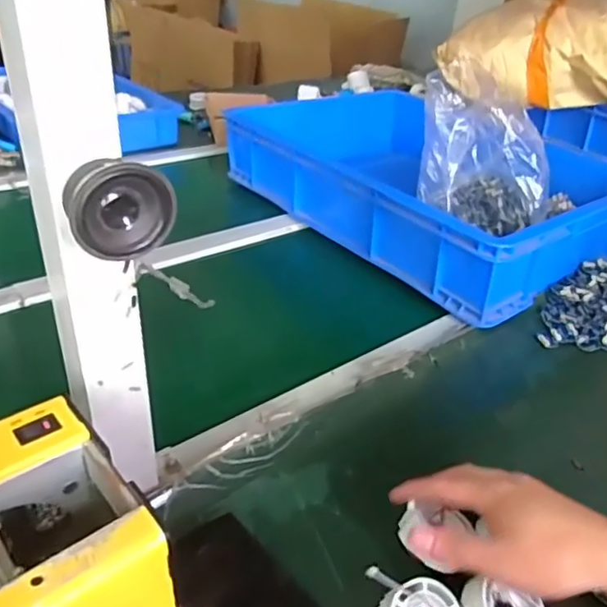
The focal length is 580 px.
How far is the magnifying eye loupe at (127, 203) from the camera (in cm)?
31.8
